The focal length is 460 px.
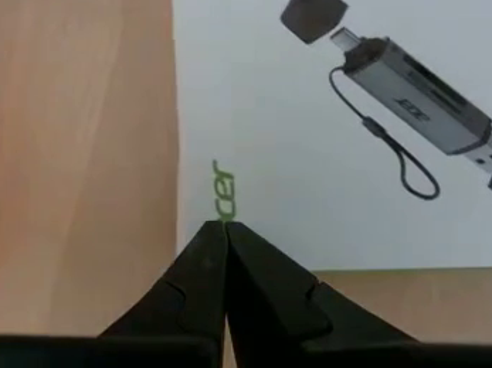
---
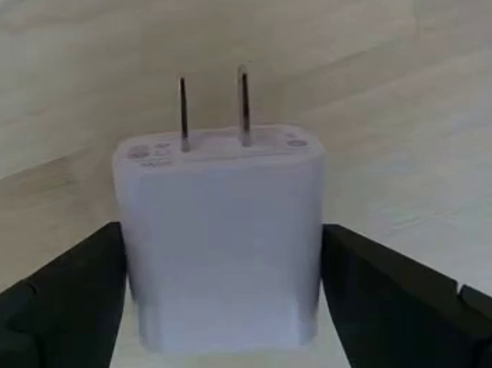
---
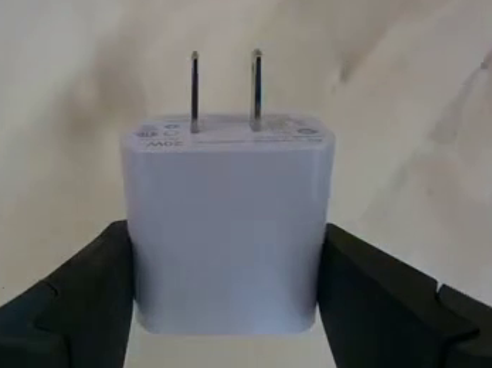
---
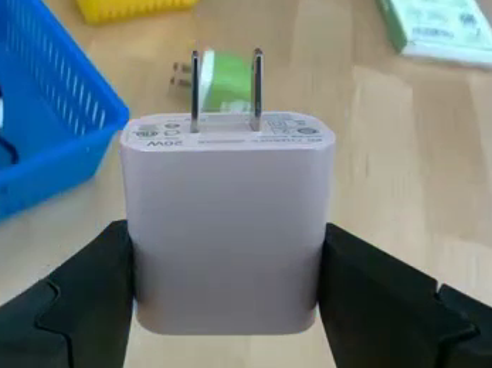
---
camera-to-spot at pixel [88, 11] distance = 29.9 centimetres.
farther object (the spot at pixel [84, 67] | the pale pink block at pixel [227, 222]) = The spot at pixel [84, 67].
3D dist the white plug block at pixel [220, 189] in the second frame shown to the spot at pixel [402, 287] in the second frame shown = 3.3 centimetres.
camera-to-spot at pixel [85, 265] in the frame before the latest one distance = 7.6 centimetres.
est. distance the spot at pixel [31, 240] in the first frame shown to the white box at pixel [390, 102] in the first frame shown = 10.2 centimetres.
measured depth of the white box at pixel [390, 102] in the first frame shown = 11.3 centimetres.
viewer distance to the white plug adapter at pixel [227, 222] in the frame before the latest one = 8.9 centimetres.
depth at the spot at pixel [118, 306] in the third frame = 8.2 centimetres.
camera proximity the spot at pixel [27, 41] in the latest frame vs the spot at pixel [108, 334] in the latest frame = The spot at pixel [108, 334] in the latest frame.
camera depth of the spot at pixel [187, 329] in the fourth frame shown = 9.8 centimetres.
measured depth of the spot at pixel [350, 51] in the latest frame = 37.2 centimetres.
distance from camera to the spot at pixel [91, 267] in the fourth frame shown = 7.5 centimetres.
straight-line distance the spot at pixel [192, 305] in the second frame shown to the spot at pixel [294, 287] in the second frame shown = 2.1 centimetres.
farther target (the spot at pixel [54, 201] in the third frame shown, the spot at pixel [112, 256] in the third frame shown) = The spot at pixel [54, 201] in the third frame shown.
